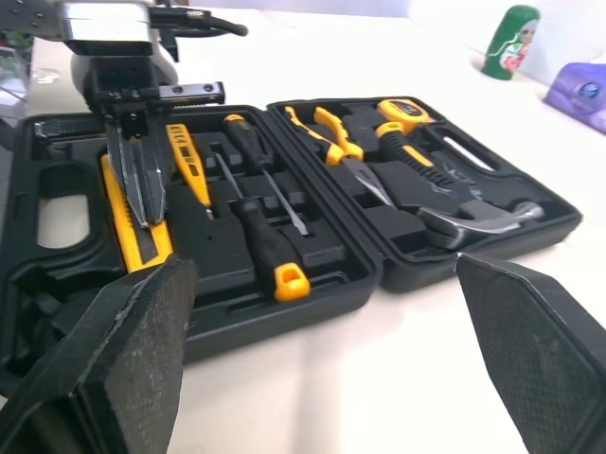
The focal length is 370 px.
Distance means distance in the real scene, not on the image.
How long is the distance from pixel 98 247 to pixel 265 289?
0.308ft

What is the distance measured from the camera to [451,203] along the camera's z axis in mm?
284

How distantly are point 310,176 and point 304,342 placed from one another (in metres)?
0.130

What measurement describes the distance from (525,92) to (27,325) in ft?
2.277

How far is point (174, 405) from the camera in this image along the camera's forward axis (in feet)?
0.249

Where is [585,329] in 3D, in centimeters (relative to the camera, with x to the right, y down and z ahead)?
(4.6, 1.7, 6.1)

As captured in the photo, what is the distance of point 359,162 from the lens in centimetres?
30.9

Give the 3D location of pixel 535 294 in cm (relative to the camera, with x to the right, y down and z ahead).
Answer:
(4.3, 1.2, 6.9)

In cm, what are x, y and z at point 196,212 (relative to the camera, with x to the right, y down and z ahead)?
(-7.0, -1.0, 24.0)

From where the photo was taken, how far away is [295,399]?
17.3 cm

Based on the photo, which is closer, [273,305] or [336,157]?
[273,305]

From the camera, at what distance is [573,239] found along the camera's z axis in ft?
0.970

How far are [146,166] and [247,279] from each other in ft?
0.299

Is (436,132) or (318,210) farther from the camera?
(436,132)

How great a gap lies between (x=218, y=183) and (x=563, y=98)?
21.91 inches

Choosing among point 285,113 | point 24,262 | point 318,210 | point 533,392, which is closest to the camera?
point 533,392

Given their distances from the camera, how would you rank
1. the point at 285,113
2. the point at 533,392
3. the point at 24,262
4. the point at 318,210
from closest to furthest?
the point at 533,392 < the point at 24,262 < the point at 318,210 < the point at 285,113

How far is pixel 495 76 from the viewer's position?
634mm

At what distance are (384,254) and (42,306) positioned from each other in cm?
18.4

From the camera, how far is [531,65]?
0.664 metres

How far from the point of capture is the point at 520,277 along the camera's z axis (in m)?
0.074

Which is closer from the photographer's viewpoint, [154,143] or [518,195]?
[154,143]

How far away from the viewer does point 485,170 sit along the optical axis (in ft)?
1.053
